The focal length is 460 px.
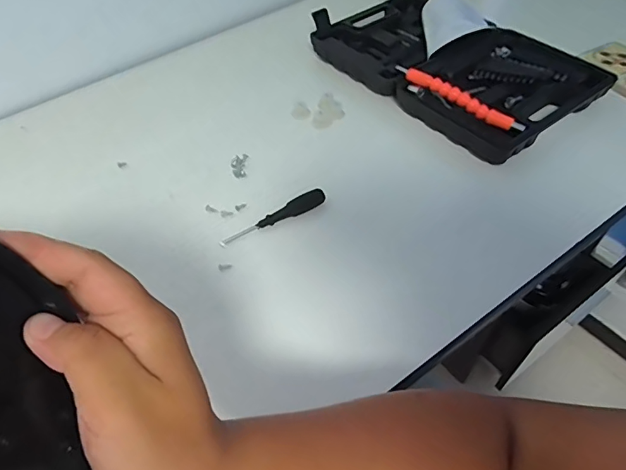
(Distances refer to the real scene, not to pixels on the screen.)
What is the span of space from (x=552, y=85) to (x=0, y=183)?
0.673 metres

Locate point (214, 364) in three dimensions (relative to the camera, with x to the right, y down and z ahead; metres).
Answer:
(-0.085, 0.110, 0.387)

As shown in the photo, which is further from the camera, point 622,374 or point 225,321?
point 622,374

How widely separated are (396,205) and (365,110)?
5.55 inches

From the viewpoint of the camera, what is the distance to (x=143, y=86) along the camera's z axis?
0.664 meters

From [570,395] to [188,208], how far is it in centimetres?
119.6

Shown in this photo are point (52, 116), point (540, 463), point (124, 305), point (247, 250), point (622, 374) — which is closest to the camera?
point (124, 305)

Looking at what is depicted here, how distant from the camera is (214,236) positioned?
1.540ft

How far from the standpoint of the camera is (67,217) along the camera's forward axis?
482 millimetres

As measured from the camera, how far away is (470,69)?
0.615 metres

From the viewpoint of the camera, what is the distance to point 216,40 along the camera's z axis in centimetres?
73.8

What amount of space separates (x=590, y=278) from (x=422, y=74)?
28.72 inches

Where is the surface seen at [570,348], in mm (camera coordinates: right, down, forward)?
(679, 301, 1233)

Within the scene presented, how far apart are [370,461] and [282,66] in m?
0.556

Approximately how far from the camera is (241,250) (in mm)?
455

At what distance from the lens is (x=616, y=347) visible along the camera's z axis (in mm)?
1190

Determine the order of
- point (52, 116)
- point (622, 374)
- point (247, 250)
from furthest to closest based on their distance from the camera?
point (622, 374)
point (52, 116)
point (247, 250)

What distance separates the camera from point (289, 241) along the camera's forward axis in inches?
18.47

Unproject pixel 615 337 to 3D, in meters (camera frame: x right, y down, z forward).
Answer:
(0.764, 0.260, 1.185)

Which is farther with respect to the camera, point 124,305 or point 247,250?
point 247,250

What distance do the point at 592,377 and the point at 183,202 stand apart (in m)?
1.199

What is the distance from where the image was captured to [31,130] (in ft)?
1.999

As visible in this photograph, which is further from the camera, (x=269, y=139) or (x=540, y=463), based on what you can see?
(x=269, y=139)
